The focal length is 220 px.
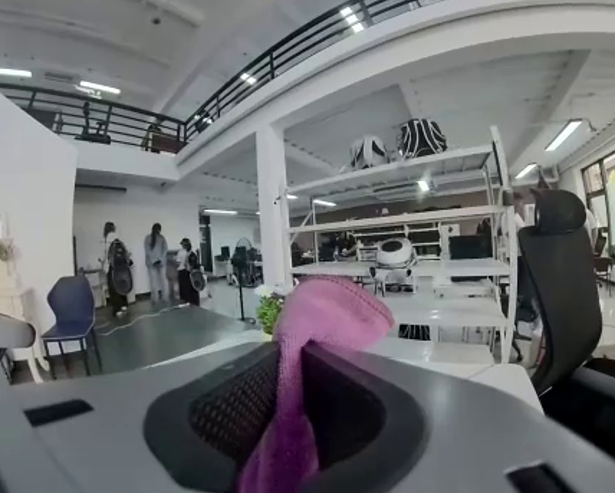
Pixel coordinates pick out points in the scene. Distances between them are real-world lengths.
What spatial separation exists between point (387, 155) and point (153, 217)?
4.86 metres

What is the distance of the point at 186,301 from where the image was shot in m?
4.15

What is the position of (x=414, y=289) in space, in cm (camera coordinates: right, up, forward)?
(225.6, -91.8, 432.8)

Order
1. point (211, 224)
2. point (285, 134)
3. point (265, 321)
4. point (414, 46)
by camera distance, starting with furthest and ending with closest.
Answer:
point (211, 224)
point (285, 134)
point (414, 46)
point (265, 321)

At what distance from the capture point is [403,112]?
2416 mm

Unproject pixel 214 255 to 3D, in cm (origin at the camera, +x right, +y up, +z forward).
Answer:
(-254.3, -25.2, 565.2)

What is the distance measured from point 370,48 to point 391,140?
1.97 metres

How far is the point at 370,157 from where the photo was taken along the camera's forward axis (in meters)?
1.74

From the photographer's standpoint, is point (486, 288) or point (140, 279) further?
point (140, 279)

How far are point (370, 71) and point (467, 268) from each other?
1.75 m

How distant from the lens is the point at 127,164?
113.97 inches

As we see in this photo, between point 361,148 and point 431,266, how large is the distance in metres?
1.18

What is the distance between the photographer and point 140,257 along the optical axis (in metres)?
3.96

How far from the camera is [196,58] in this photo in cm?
359.5

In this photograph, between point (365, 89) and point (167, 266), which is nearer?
point (365, 89)

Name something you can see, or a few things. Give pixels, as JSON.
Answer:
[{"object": "cloth", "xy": [324, 315]}]

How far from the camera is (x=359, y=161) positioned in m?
1.82

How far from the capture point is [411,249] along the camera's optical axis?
1764 millimetres
